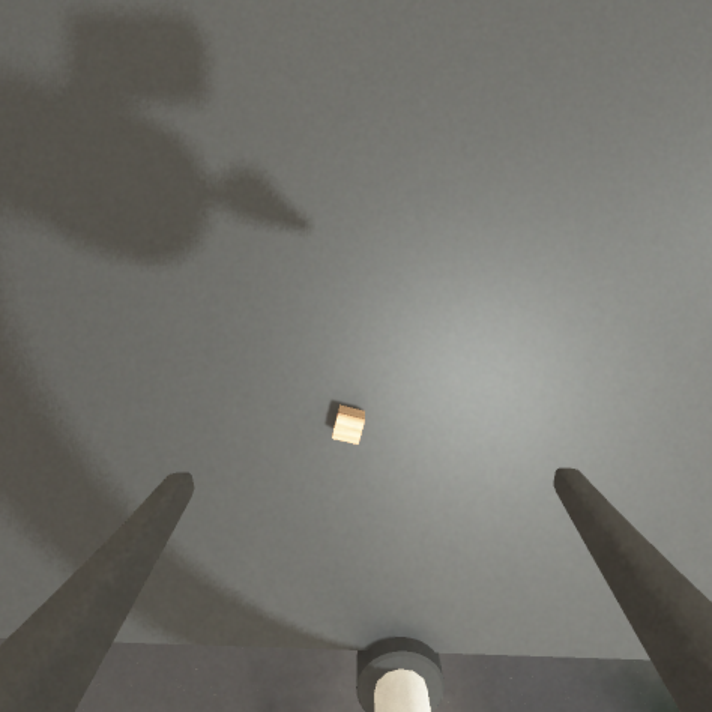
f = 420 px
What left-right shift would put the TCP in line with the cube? Left: 2.1 cm
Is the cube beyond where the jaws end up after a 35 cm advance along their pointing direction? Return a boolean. False
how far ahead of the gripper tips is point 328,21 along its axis 31.5 cm
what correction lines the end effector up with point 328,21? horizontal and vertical Left: 3.4 cm; up: 19.2 cm
